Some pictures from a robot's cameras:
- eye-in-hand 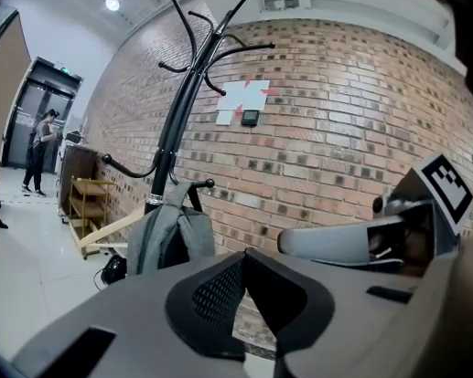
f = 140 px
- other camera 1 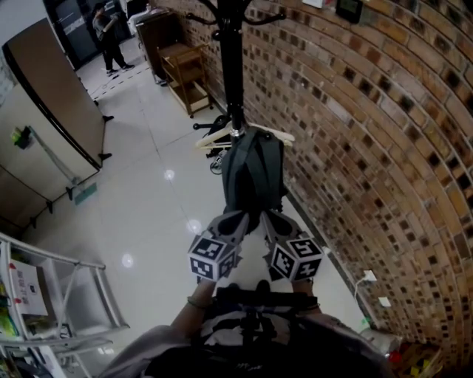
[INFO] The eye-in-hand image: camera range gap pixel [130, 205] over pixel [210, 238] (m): 0.621
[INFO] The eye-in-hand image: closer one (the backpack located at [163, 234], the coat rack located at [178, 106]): backpack
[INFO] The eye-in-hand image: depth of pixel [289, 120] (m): 0.586
